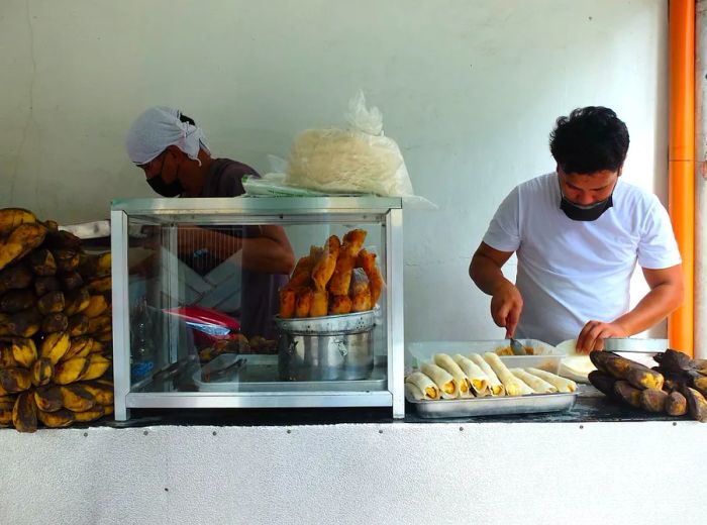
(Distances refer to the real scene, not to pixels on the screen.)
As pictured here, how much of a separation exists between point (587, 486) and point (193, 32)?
8.31ft

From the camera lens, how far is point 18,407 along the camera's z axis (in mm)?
1312

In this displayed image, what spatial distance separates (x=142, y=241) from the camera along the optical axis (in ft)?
4.76

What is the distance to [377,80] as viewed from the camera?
290 cm

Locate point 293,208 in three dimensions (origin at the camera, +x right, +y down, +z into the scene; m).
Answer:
(-0.14, -0.12, 1.36)

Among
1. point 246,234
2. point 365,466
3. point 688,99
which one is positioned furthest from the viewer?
point 688,99

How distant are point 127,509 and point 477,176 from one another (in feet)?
7.31

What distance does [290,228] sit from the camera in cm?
154

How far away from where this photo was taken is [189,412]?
145 centimetres

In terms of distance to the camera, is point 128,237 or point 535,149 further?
point 535,149

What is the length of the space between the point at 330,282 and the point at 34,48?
7.49 ft

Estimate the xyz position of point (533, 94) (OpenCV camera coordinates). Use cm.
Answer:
(89, -83, 295)

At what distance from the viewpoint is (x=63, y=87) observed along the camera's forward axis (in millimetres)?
2840

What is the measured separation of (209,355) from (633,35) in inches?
104

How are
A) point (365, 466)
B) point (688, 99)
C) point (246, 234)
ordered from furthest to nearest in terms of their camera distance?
point (688, 99), point (246, 234), point (365, 466)

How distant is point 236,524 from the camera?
1336 millimetres

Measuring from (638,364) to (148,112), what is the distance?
187 cm

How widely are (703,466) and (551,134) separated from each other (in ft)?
4.50

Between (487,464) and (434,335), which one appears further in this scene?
(434,335)

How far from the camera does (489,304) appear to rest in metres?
3.04

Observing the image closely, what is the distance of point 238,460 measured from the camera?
4.36ft

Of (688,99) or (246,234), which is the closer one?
(246,234)

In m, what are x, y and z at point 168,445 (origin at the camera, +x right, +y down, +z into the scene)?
(-0.41, 0.41, 1.33)
